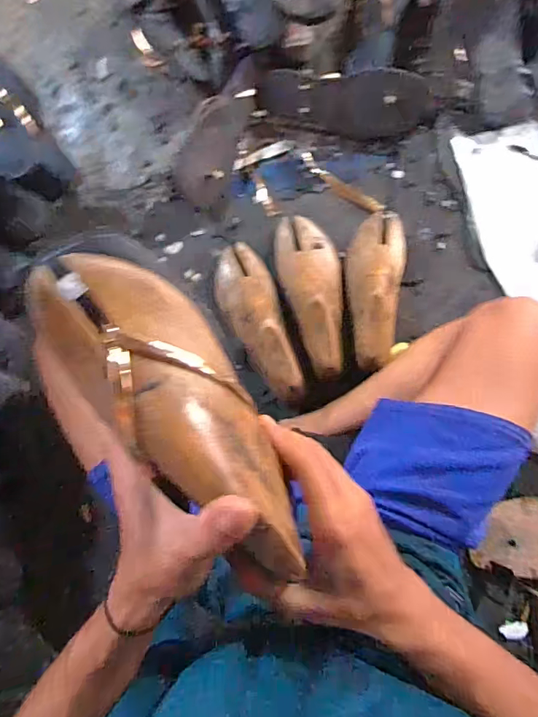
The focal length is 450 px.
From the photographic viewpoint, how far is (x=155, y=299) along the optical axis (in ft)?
0.808

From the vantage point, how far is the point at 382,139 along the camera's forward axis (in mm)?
683

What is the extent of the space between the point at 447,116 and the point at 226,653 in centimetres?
72.5

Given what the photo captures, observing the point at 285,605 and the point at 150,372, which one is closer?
the point at 150,372

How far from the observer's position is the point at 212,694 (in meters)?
0.305

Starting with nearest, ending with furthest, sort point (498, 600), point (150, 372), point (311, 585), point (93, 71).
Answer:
point (150, 372) → point (311, 585) → point (498, 600) → point (93, 71)

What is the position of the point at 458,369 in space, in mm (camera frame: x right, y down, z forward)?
(227, 13, 545)

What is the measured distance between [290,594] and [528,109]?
723 mm

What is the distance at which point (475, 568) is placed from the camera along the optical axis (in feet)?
1.966

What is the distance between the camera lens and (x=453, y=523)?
0.468 meters

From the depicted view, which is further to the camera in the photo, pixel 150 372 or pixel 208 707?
pixel 208 707

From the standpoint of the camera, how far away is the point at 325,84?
67.1cm

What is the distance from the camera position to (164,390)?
0.239 metres

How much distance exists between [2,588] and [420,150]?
2.827 ft

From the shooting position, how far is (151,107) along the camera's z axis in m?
0.735

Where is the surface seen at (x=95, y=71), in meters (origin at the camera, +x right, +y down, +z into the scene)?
(-0.286, -0.474, 0.751)

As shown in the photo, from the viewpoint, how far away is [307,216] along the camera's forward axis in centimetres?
67.0

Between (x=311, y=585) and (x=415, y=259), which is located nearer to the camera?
(x=311, y=585)

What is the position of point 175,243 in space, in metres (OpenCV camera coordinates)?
(-0.144, -0.177, 0.696)

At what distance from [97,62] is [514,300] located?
29.22 inches

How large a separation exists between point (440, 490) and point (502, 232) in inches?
15.41

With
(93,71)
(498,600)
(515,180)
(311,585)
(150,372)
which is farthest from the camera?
(93,71)

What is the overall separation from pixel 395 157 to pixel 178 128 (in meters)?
0.342
